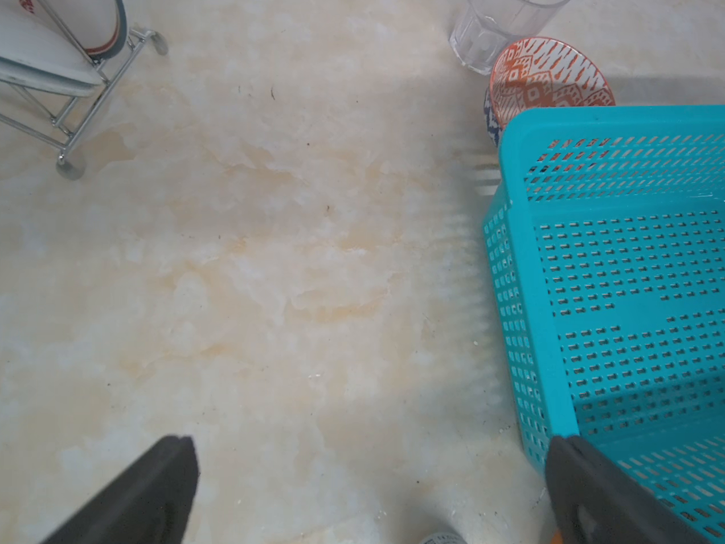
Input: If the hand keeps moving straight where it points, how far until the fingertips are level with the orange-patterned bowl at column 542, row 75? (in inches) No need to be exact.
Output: About 12 inches.
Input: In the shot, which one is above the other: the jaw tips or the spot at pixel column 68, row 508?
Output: In the shot, the jaw tips are above the spot at pixel column 68, row 508.
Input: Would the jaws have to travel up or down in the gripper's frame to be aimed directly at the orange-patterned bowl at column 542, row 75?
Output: It's up in the gripper's frame.
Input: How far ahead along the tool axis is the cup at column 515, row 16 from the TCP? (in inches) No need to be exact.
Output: Something like 11 inches.
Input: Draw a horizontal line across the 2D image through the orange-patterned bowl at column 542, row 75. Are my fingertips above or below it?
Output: The fingertips appear below the orange-patterned bowl at column 542, row 75 in the 2D image.
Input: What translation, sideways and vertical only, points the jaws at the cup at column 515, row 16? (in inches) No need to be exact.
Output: 5 inches right and 4 inches up, roughly.
